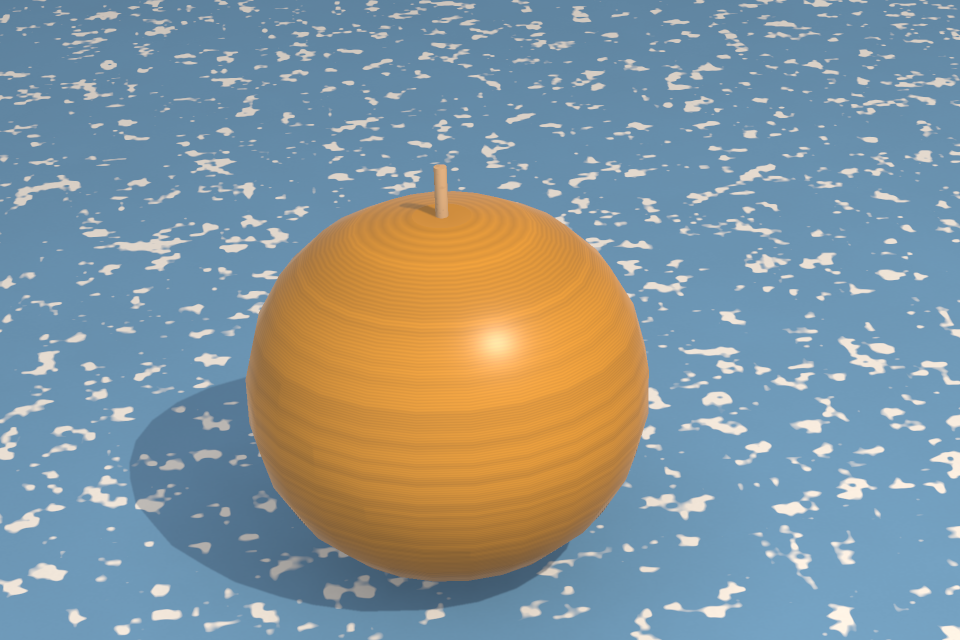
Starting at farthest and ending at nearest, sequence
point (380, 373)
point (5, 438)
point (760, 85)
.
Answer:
point (760, 85) > point (5, 438) > point (380, 373)

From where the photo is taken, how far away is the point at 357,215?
0.415 metres

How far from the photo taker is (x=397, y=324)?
1.268ft

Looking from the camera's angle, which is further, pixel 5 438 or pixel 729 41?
pixel 729 41

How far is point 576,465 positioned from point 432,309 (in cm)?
4.0

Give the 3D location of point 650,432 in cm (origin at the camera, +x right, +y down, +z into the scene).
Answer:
(3.9, 2.5, 47.7)

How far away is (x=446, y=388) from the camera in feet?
1.257

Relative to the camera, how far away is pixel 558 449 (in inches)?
15.38

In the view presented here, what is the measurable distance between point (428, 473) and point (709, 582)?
0.234 ft

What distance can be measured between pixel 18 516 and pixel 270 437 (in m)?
0.078

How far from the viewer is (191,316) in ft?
1.753

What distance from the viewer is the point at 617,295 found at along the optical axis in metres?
0.409

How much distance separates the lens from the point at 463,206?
0.410 m

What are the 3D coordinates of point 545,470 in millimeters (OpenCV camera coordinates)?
(12, 28, 391)

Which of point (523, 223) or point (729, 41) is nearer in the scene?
point (523, 223)

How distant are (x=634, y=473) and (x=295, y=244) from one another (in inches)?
5.83

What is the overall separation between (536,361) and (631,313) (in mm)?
33

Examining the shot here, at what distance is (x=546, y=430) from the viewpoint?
389 mm

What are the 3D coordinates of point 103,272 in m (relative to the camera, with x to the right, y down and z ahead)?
(-0.100, -0.013, 0.558)

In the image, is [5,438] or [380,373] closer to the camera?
[380,373]

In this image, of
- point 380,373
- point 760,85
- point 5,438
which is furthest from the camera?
point 760,85

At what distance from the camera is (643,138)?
0.631 m

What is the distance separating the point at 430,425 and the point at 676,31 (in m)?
0.359
